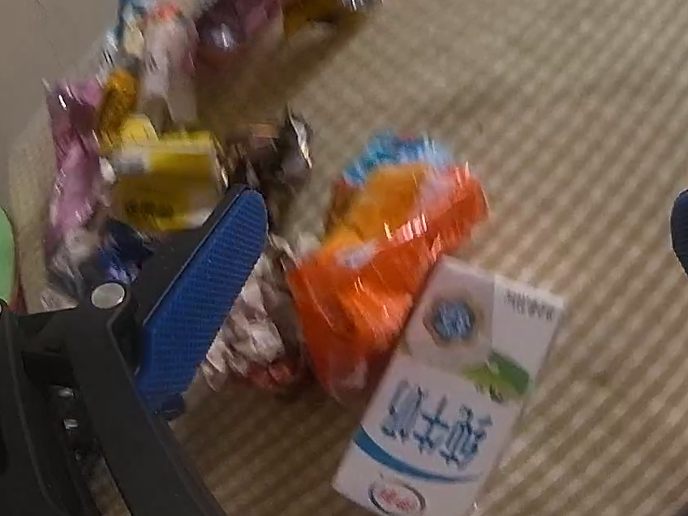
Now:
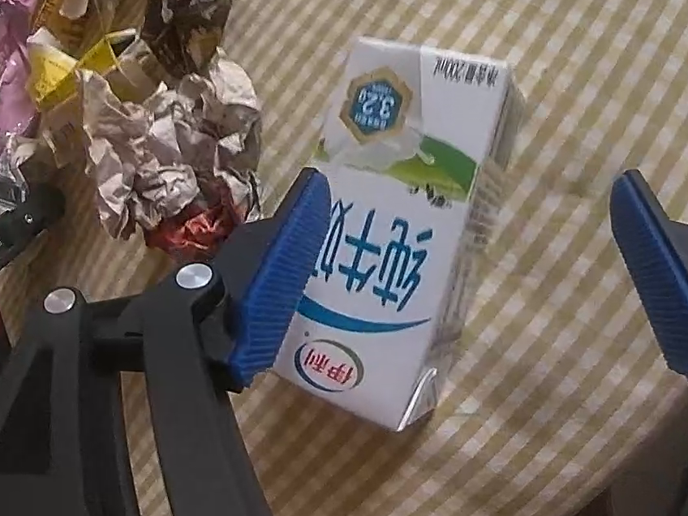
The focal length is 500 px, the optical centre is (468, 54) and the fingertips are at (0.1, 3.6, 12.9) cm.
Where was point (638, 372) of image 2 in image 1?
[625, 512]
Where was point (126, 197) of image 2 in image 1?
[222, 351]
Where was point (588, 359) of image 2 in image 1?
[590, 499]
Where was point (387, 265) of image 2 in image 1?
[453, 437]
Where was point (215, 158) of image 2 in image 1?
[296, 322]
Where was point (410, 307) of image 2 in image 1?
[467, 467]
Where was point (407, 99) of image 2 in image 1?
[480, 320]
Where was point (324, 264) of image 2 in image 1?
[401, 430]
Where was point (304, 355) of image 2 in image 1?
[378, 490]
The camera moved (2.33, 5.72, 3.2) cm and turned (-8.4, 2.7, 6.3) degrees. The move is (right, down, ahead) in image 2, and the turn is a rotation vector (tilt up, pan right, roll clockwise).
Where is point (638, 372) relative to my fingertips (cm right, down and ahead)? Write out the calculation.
Same point in image 1: (625, 512)
Lens distortion: too large to triangulate
Depth by eye ≈ 12.6 cm
Right of the camera ≈ 5.3 cm
Down from the camera ≈ 9.9 cm
Offset = (right, down, depth) - fingertips = (5.3, 9.9, 12.6) - (0.1, 3.6, 12.9) = (5.2, 6.3, -0.3) cm
Is that point where the fingertips would close? no
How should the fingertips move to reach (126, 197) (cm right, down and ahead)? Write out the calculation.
Same point in image 1: (222, 351)
Lens distortion: too large to triangulate
Depth by eye ≈ 13.2 cm
Right of the camera ≈ -11.3 cm
Down from the camera ≈ 4.7 cm
Offset = (right, down, depth) - fingertips = (-11.3, 4.7, 13.2) - (0.1, 3.6, 12.9) = (-11.4, 1.1, 0.3) cm
Is that point where the fingertips would close? no
